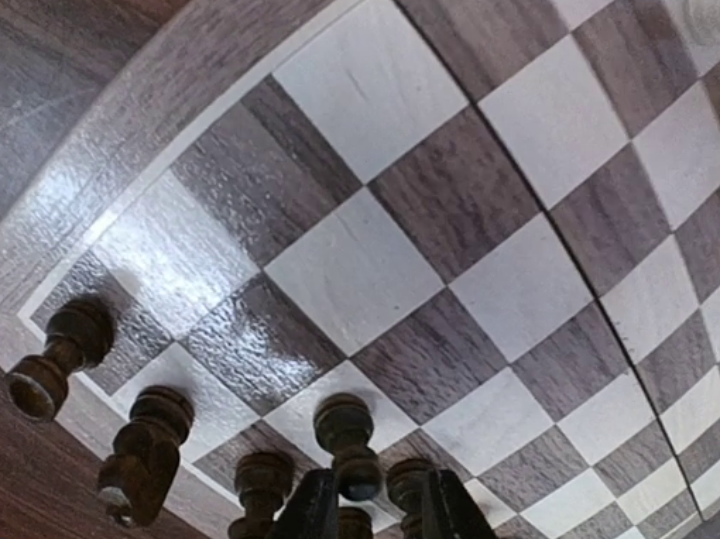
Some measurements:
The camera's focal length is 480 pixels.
| forward end effector travel left to the board seen at (339, 88) | 3.6 centimetres |
| wrist cam up-down from the gripper axis to the board seen at (339, 88) | 7.7 centimetres up |
| lateral correction for the board seen at (339, 88) | 0.9 centimetres to the left |
